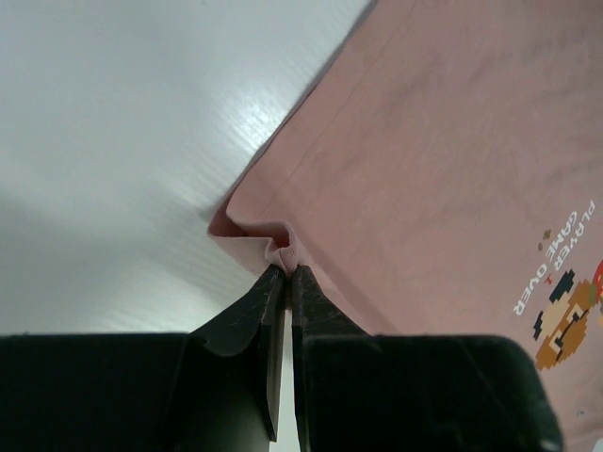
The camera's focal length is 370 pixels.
distance camera to the t-shirt at <443, 169>:
26 cm
direct distance the t-shirt at <443, 169>–the spot at pixel <16, 221>:
25 cm
the spot at pixel <373, 29> camera distance:
21 cm
more distant of the spot at pixel <384, 78> / the spot at pixel <16, 221>:
The spot at pixel <384, 78>
the spot at pixel <301, 54> distance to camera:
20 cm
measured depth of the spot at pixel <492, 349>:
3 cm
camera depth of the spot at pixel <219, 145>:
19 cm
the spot at pixel <128, 24> camera range:
16 cm
